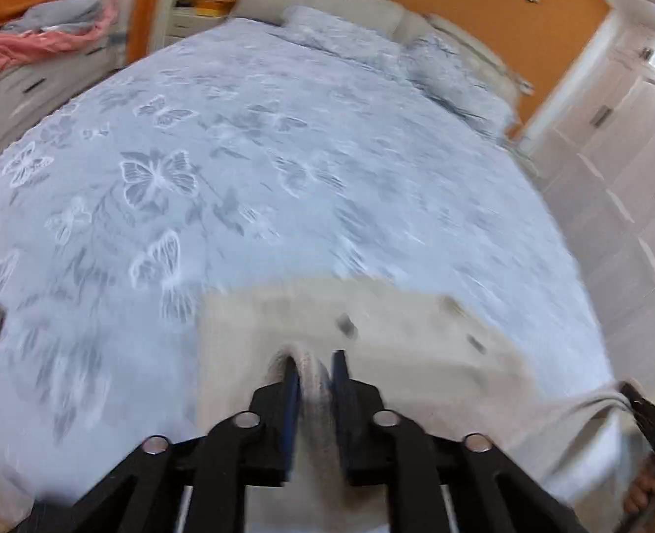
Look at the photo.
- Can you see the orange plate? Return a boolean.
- False
- Please tell me the depth of the spot at pixel <475, 111> as seen from the camera. Report lengths in mm. Use a full sentence.
- The spot at pixel <475, 111> has a depth from the camera of 1374 mm.
